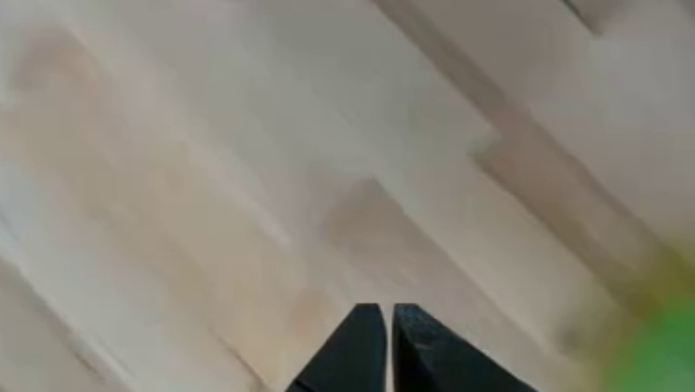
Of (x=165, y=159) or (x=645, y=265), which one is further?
(x=165, y=159)

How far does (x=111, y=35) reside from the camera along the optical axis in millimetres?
245

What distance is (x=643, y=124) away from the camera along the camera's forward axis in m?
0.218

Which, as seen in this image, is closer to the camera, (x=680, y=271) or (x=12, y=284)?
(x=680, y=271)

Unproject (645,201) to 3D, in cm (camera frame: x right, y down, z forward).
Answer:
(10.4, 0.2, 22.1)

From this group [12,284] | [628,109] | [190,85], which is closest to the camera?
[628,109]

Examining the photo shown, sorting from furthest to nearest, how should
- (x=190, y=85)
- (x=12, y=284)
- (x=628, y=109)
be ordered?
(x=12, y=284), (x=190, y=85), (x=628, y=109)

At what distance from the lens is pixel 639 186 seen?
221mm

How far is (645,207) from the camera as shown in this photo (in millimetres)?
221

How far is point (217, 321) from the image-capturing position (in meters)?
0.254

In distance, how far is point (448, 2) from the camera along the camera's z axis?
0.733 ft

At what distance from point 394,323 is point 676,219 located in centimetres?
16.2

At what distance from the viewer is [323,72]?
0.234 meters

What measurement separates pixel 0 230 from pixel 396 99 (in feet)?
0.578

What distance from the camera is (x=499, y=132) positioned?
0.226m

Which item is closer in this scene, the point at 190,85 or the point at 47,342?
the point at 190,85

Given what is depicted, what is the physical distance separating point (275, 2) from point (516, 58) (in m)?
0.089

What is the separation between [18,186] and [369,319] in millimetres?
215

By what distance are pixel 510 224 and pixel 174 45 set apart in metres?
0.143

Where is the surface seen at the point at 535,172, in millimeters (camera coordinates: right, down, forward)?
(67, -8, 226)

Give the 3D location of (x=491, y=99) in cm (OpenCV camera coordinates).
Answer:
(5.1, -3.4, 22.5)

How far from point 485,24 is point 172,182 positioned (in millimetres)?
131

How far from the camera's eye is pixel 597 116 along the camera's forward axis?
22.0cm
